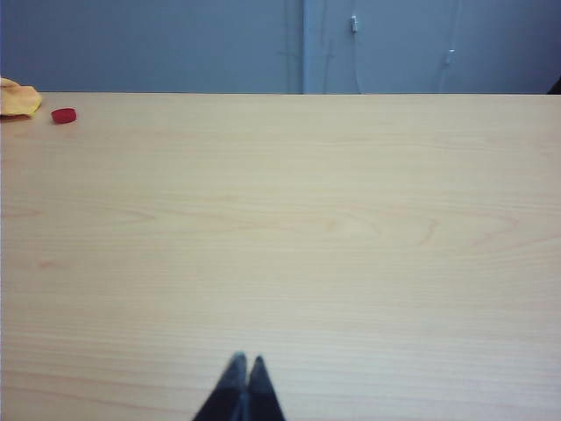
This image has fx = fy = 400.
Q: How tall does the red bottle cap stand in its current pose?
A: 1.6 cm
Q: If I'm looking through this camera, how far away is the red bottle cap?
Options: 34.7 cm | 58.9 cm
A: 58.9 cm
